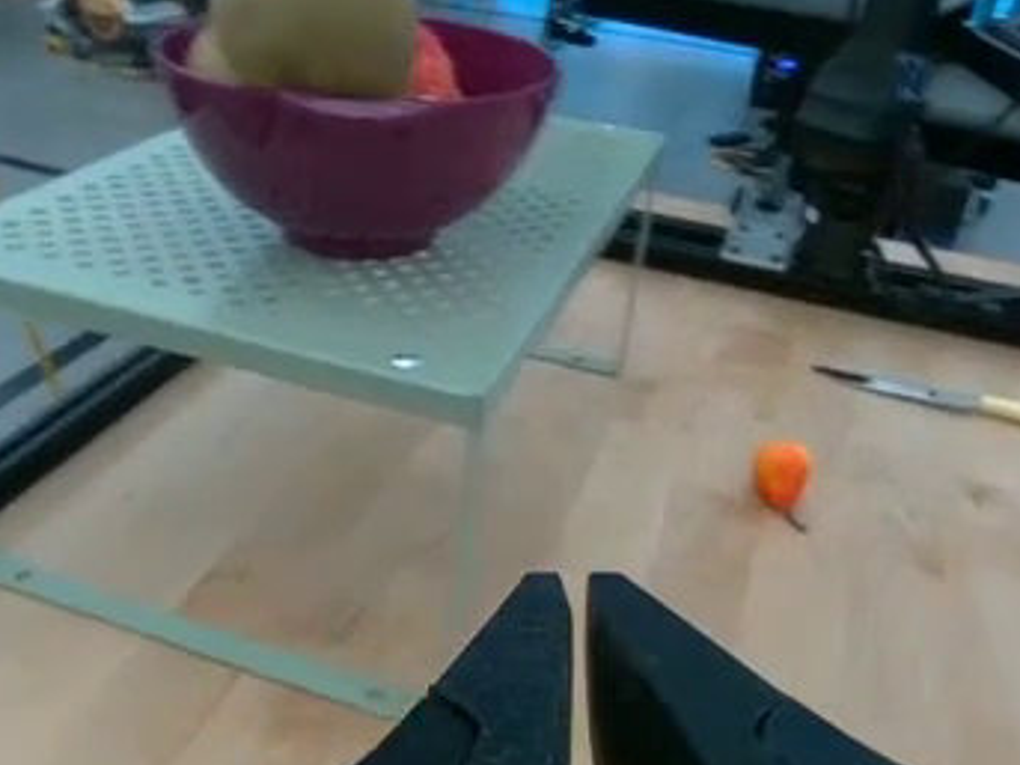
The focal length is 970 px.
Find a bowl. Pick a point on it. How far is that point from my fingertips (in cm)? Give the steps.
Where the fingertips would meet: pixel (569, 606), depth: about 11.0 cm
Bowl: pixel (364, 174), depth: about 31.6 cm
Forward = object depth - fingertip depth = 31.6 - 11.0 = 20.6 cm
Right of the fingertips: about -4.8 cm
Down from the fingertips: about -10.6 cm
Total distance = sqrt(forward^2 + right^2 + down^2) = sqrt(20.6^2 + (-4.8)^2 + (-10.6)^2) = 23.7 cm
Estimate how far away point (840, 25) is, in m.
1.065
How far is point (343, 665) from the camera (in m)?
0.403
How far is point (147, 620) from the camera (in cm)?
41.3
